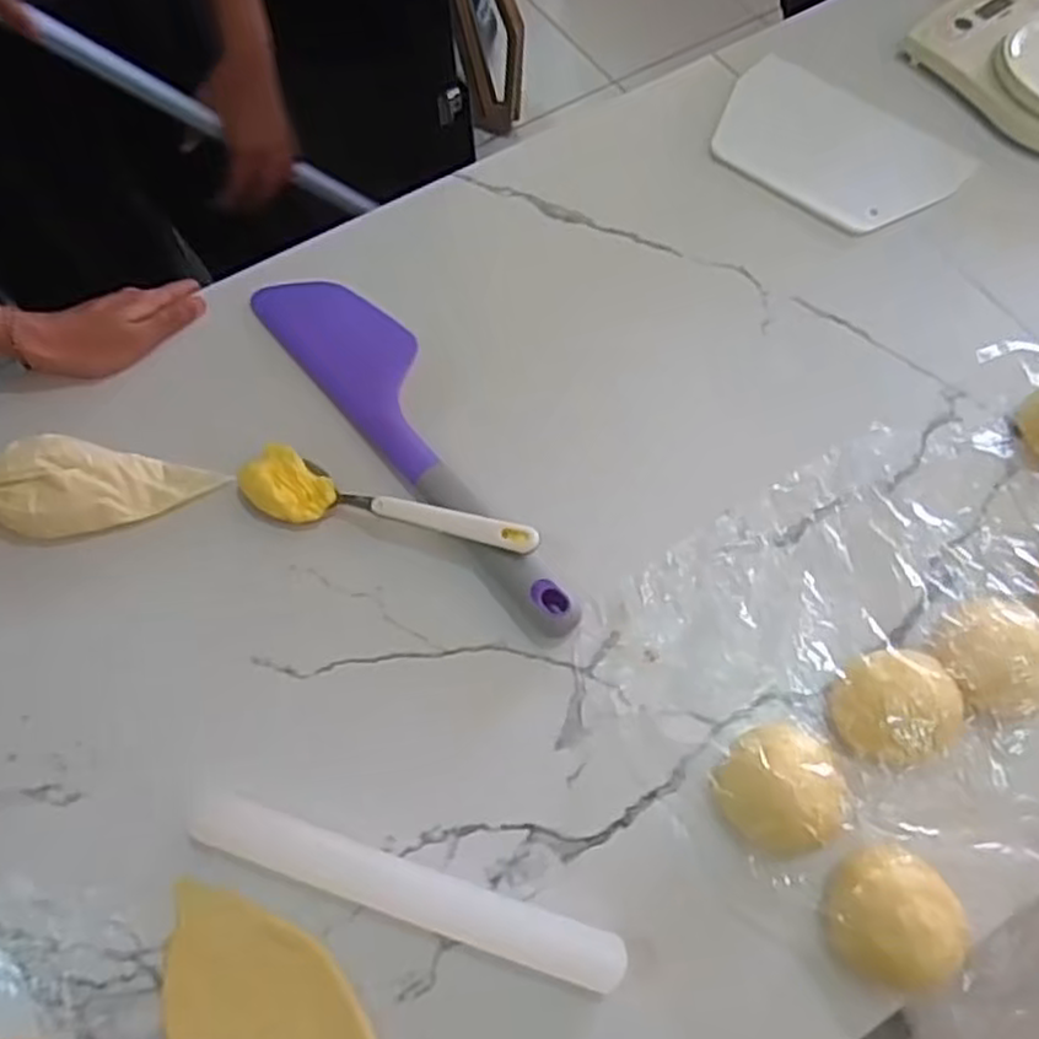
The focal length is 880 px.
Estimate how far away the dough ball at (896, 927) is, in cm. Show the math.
Opposite edges: (822, 918), (968, 919)
Actual span ~ 7.0 cm
Apparent span = sqrt((968 - 822)**2 + (919 - 918)**2) = 146 px
Distance = focal length * actual span / apparent span = 880 * 7.0 / 146 = 42.2 cm
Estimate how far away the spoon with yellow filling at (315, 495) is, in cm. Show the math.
Opposite edges: (247, 463), (527, 554)
Actual span ~ 17.7 cm
Apparent span = sqrt((527 - 247)**2 + (554 - 463)**2) = 294 px
Distance = focal length * actual span / apparent span = 880 * 17.7 / 294 = 53.0 cm
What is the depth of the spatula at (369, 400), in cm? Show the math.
Opposite edges: (282, 283), (579, 619)
Actual span ~ 28.5 cm
Apparent span = sqrt((579 - 282)**2 + (619 - 283)**2) = 448 px
Distance = focal length * actual span / apparent span = 880 * 28.5 / 448 = 56.0 cm
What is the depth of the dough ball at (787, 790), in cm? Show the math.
Opposite edges: (712, 790), (848, 790)
Actual span ~ 6.9 cm
Apparent span = 848 - 712 = 136 px
Distance = focal length * actual span / apparent span = 880 * 6.9 / 136 = 44.6 cm
